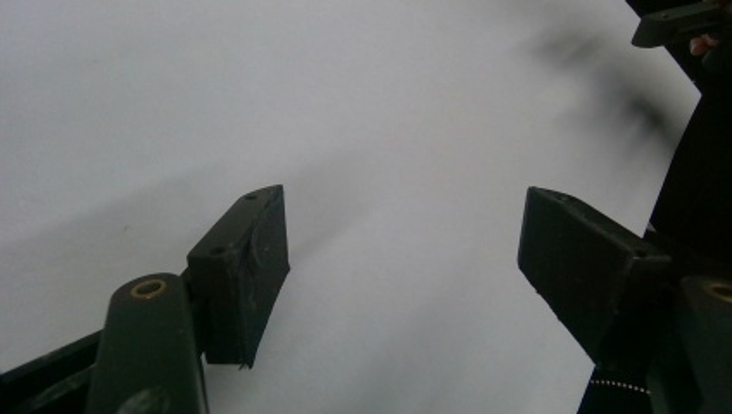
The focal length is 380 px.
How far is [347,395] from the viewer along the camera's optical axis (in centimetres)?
13.7

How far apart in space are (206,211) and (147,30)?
8.3 cm

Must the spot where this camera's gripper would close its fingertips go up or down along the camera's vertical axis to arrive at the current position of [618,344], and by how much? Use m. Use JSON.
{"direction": "down", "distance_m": 0.025}

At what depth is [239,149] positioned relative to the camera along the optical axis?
0.153m

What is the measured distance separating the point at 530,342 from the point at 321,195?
0.128m

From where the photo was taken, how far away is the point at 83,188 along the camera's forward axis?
0.123 meters

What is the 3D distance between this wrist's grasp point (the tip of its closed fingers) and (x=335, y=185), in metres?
0.063

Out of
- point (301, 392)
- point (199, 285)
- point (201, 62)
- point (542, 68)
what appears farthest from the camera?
point (542, 68)

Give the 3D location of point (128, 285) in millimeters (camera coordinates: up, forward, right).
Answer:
(-14, 67, -43)

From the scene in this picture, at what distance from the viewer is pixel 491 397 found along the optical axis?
165mm

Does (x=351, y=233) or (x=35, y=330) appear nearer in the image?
(x=35, y=330)

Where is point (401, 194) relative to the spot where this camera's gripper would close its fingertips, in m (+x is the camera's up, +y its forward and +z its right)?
(0.008, 0.073, 0.007)

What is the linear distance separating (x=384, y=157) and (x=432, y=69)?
82mm

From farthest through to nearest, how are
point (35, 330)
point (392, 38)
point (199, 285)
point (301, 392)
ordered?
1. point (392, 38)
2. point (301, 392)
3. point (35, 330)
4. point (199, 285)

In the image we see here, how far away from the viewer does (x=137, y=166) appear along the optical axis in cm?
13.3

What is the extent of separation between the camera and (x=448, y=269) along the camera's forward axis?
18.1 centimetres

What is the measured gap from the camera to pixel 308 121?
174mm

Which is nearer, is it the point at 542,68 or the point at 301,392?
the point at 301,392

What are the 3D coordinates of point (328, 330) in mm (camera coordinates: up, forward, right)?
(-47, 143, -14)

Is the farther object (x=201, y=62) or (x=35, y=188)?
(x=201, y=62)

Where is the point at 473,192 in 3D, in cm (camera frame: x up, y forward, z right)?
(0.8, 20.9, 6.0)

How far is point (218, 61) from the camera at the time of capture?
0.537 feet

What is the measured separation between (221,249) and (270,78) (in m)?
0.125

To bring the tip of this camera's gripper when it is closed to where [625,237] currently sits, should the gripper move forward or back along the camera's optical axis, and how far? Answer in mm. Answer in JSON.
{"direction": "back", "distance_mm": 38}

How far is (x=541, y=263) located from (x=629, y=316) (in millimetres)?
26

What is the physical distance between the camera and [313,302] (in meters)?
0.144

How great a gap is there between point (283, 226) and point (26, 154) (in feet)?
0.292
